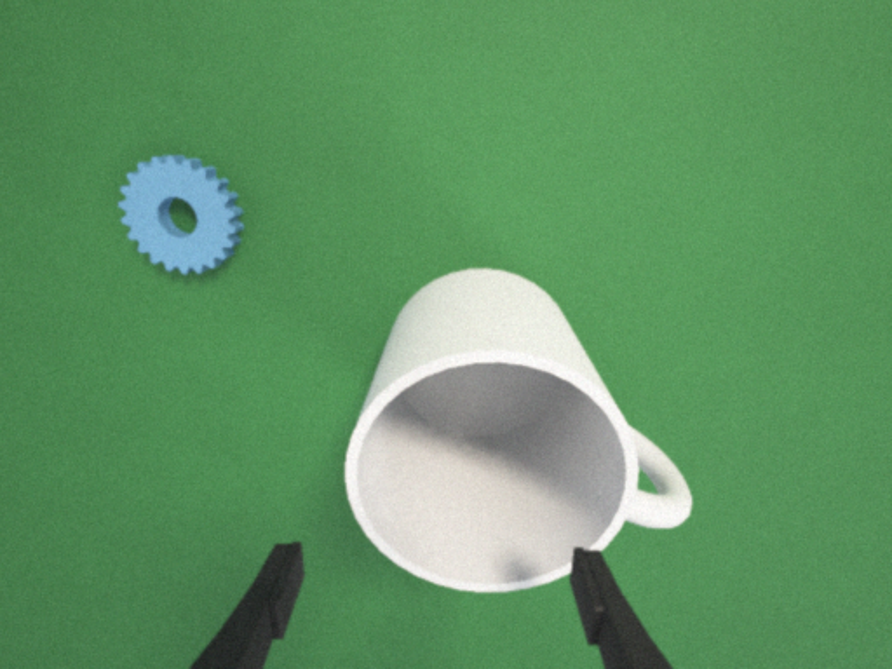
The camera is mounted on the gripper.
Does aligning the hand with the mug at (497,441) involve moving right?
yes
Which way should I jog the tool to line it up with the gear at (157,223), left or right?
left
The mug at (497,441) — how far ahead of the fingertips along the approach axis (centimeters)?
9 cm
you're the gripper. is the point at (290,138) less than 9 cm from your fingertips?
no
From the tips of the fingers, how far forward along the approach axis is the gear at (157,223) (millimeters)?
97 mm
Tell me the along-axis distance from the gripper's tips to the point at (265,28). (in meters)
0.10 m
